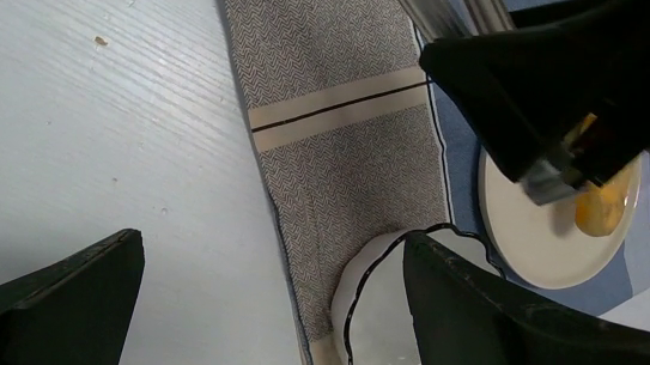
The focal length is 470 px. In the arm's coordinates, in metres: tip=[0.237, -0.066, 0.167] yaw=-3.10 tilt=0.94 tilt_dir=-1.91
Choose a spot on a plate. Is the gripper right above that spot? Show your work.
Plate: at (540, 243)
Where the gripper would land: (166, 207)
Gap right in the picture ≈ 0.325 m
Gap up in the picture ≈ -0.042 m
Picture right, in the arm's axes = (cos(yaw), sin(yaw)) = (cos(-3.10), sin(-3.10)) = (-0.999, -0.042)
Picture up, in the arm's axes = (-sin(yaw), cos(yaw)) = (0.042, -0.999)
Move = gap right × picture right + gap up × picture up = 0.325 × (-0.999, -0.042) + (-0.042) × (0.042, -0.999) = (-0.326, 0.028) m
Target = tip + move = (0.237, -0.066) + (-0.326, 0.028) = (-0.089, -0.038) m
Distance to move = √((-0.326)² + 0.028²) = 0.327 m
Lined up (within 0.02 m)? 0.327 ≥ 0.02, so no
